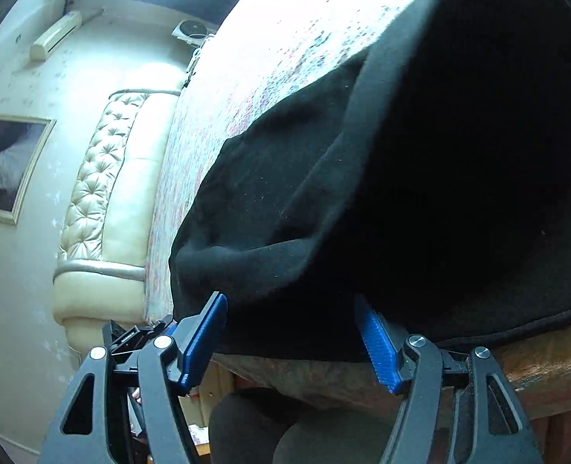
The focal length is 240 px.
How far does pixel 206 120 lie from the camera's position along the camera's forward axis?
2.006 feet

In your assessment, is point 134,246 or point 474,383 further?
point 134,246

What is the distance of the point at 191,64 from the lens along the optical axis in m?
1.711

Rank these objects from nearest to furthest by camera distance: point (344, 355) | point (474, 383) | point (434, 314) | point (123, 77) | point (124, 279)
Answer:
point (474, 383) < point (434, 314) < point (344, 355) < point (124, 279) < point (123, 77)

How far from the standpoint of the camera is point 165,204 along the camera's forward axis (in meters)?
0.957

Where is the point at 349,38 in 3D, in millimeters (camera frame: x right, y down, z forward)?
(67, -212, 188)

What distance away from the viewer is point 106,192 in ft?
3.974

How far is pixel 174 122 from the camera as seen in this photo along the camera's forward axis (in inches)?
55.50

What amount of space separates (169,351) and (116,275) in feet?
4.568

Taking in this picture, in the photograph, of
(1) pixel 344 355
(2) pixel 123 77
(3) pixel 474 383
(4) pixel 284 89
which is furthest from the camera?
(2) pixel 123 77

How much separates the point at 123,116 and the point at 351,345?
2.095 metres

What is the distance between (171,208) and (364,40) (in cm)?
79.9

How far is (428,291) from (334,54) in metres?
0.253

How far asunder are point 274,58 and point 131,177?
4.537ft

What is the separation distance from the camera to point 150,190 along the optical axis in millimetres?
1310

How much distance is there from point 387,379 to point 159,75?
7.927 feet

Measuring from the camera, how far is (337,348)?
12.7cm

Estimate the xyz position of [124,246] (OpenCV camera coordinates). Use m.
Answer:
(-0.951, 0.081, 1.161)

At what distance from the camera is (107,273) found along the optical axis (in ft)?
3.498

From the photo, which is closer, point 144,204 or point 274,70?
point 274,70

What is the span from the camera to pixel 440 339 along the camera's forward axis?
8.6cm

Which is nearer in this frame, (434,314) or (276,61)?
(434,314)

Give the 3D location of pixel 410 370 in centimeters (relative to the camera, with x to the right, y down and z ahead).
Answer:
(4.1, 4.6, 6.1)
